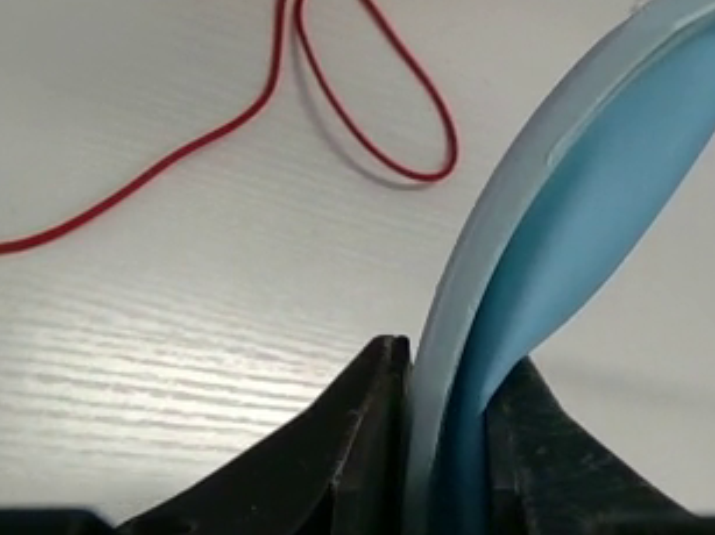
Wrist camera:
Query: What's the range from the camera to the spot at pixel [376, 198]? I need it in cm.
Result: 34.5 centimetres
Query: What's the range from the camera to the spot at pixel [238, 236]? I need it in cm.
Result: 31.4 centimetres
Query: What's the range from the camera to the spot at pixel [413, 380]? I need it in cm.
Result: 12.2 centimetres
Query: What's the range from the camera to the spot at pixel [518, 254]? I need it in cm.
Result: 11.7 centimetres
